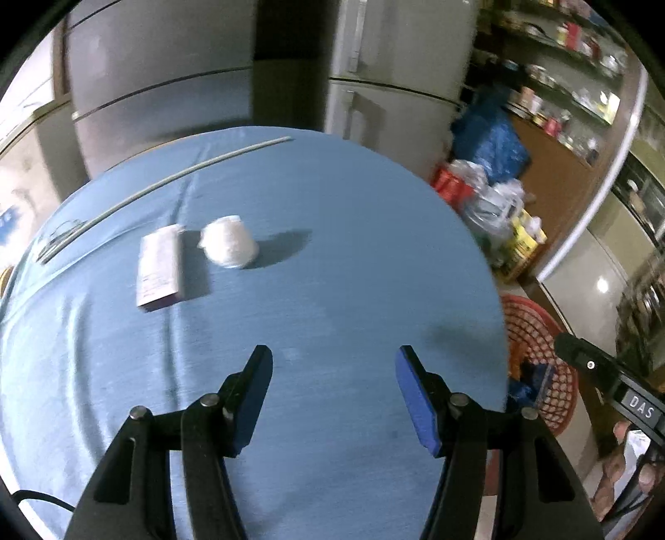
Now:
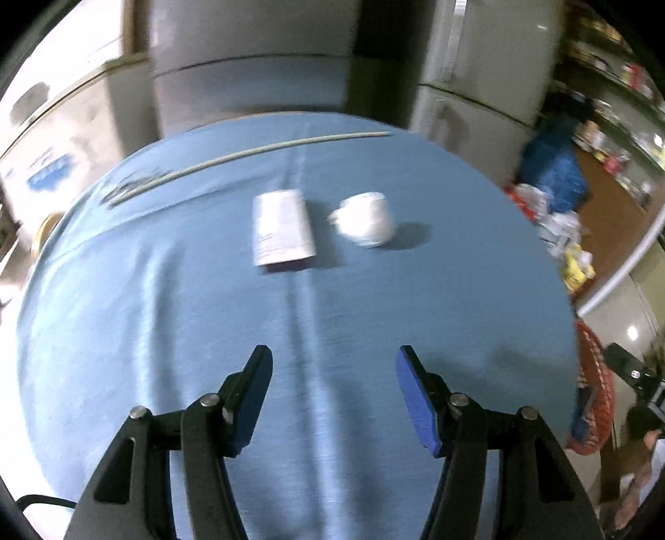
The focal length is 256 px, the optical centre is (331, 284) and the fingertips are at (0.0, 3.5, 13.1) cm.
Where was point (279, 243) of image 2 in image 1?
[155, 282]
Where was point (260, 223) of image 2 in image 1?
[142, 264]
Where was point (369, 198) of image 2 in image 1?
[223, 223]
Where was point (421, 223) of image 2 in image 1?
[300, 231]
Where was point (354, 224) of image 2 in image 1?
[215, 251]
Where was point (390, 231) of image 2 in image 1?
[249, 251]
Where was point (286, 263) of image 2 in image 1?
[159, 300]
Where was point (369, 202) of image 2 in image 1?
[223, 227]
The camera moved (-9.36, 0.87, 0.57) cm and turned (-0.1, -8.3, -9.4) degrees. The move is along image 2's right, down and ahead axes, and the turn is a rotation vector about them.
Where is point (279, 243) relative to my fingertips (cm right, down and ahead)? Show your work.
Same point in image 1: (155, 282)
Lens distortion: too large to triangulate
Estimated depth ~ 22.7 cm
Right of the camera ~ -4.8 cm
Down from the camera ~ -3.7 cm
Offset = (right, down, depth) - fingertips = (-4.8, -3.7, 22.7) - (0.0, 3.5, 13.1) = (-4.8, -7.2, 9.6) cm
Between the fingers? no
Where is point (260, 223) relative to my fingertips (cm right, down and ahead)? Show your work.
Same point in image 1: (142, 264)
Lens distortion: too large to triangulate
Estimated depth ~ 24.2 cm
Right of the camera ~ -7.1 cm
Down from the camera ~ -6.1 cm
Offset = (right, down, depth) - fingertips = (-7.1, -6.1, 24.2) - (0.0, 3.5, 13.1) = (-7.1, -9.6, 11.1) cm
Between the fingers? no
